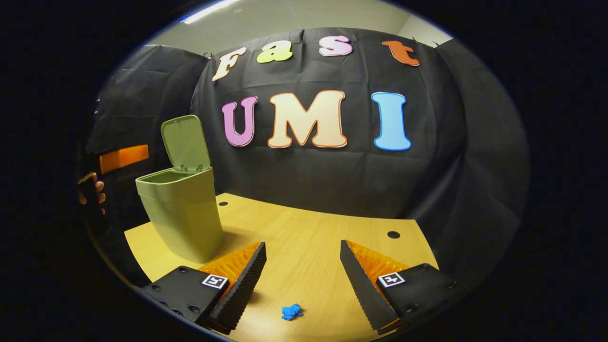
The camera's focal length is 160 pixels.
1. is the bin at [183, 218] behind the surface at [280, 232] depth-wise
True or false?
False.
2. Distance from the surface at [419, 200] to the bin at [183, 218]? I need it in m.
~0.889 metres
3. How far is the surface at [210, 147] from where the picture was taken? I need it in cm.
I'd estimate 84.2 centimetres.
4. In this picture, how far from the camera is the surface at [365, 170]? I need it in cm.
I'd estimate 61.0 centimetres.
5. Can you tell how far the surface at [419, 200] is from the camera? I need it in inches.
Around 22.2 inches.
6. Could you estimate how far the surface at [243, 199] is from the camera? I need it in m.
Around 0.790 metres.
